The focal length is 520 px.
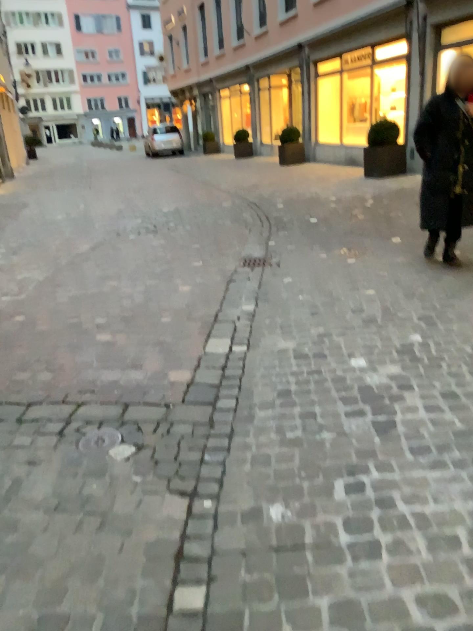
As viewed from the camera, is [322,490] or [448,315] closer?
[322,490]

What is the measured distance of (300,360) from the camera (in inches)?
111

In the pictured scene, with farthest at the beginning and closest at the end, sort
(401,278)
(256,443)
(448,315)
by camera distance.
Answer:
(401,278), (448,315), (256,443)

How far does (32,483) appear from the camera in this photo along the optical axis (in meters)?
1.98

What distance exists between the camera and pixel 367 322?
3.24m

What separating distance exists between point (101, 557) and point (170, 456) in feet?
1.81

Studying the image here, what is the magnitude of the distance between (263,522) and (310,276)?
2741mm

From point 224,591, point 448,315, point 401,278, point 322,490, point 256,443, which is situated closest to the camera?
point 224,591

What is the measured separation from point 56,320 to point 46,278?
1.23 meters

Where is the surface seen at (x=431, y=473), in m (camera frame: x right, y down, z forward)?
(0.69, 0.58, 1.83)

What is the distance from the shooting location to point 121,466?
2059mm

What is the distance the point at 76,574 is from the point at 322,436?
1056 mm

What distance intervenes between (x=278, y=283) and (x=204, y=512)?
100 inches

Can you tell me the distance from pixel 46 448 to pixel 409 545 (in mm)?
1468

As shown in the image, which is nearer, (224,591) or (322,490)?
(224,591)

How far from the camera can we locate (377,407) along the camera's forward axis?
230cm

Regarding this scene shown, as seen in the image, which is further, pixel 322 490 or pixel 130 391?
pixel 130 391

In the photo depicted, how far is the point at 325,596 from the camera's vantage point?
141cm

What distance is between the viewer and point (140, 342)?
320cm

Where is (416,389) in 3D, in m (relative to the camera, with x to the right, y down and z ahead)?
(0.84, 0.37, 2.41)

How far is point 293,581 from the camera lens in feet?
4.83

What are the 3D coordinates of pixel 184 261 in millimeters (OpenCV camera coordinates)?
(-479, -447, 4914)

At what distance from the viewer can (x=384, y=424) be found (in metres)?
2.16
